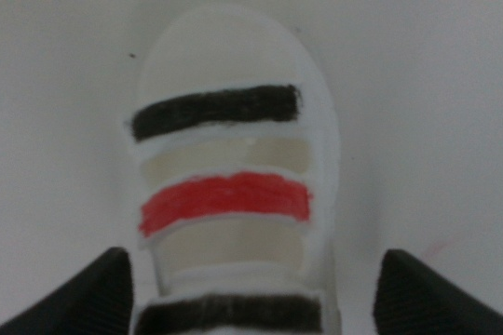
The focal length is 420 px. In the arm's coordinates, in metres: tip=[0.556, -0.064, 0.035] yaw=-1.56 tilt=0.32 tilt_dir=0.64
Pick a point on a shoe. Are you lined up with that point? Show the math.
Shoe: at (229, 177)
Going straight down, the gripper lands at: (257, 264)
Offset right in the picture ≈ -0.001 m
Offset up in the picture ≈ 0.032 m
Picture right, in the arm's axes = (cos(yaw), sin(yaw)) = (cos(-1.56), sin(-1.56)) = (0.011, -1.000)
Picture up, in the arm's axes = (-sin(yaw), cos(yaw)) = (1.000, 0.011)
Move = offset right × picture right + offset up × picture up = -0.001 × (0.011, -1.000) + 0.032 × (1.000, 0.011) = (0.032, 0.001) m
Target = tip + move = (0.556, -0.064) + (0.032, 0.001) = (0.588, -0.063) m
Distance to move = √(0.032² + 0.001²) = 0.032 m
Lined up (within 0.02 m)? 0.032 ≥ 0.02, so no
